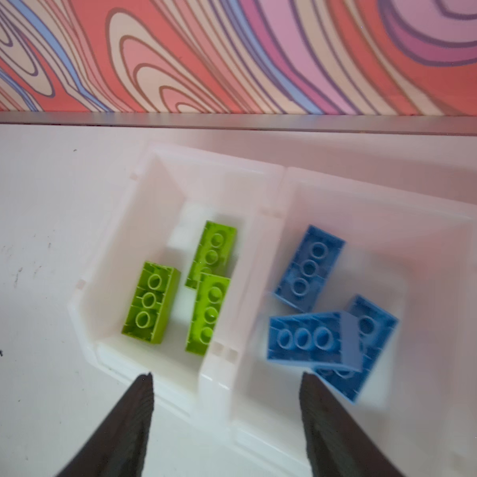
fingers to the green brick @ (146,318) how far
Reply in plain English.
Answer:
Straight-line range from the fingertips to the green brick @ (146,318): 16.5 cm.
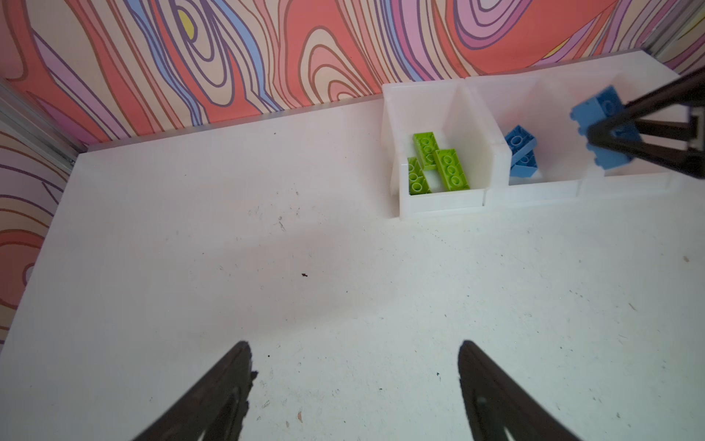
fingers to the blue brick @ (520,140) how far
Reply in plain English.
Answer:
Straight-line range from the fingertips to the blue brick @ (520,140): 36.8 cm.
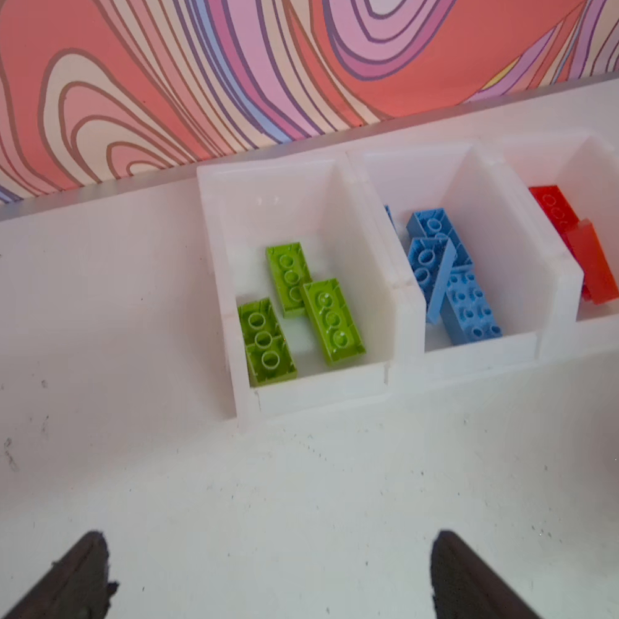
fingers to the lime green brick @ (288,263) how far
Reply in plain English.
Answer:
Straight-line range from the fingertips to the lime green brick @ (288,263): 28.7 cm.
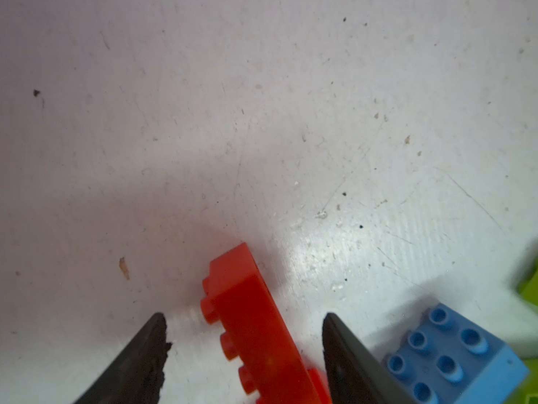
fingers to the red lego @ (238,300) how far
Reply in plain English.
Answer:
Straight-line range from the fingertips to the red lego @ (238,300): 1.6 cm.
